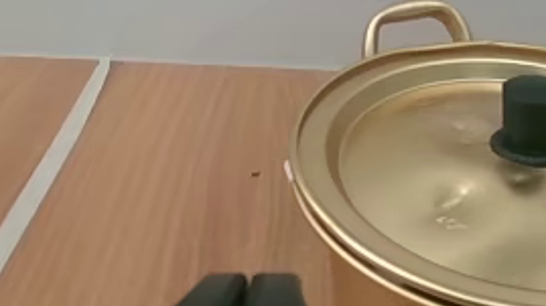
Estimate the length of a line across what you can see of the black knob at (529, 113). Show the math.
True span ≈ 3.2 cm
Edges: (529, 73), (529, 165)
Span in the image = 165 - 73 = 92 px
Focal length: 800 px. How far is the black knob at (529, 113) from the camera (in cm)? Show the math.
Distance from the camera = focal length · true span / span in the image = 800 · 3.2 / 92 = 27.8 cm
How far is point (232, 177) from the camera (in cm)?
39.7
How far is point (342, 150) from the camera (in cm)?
29.6
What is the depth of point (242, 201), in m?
0.381
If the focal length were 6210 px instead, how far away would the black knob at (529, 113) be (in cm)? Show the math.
Distance from the camera = focal length · true span / span in the image = 6210 · 3.2 / 92 = 216.0 cm
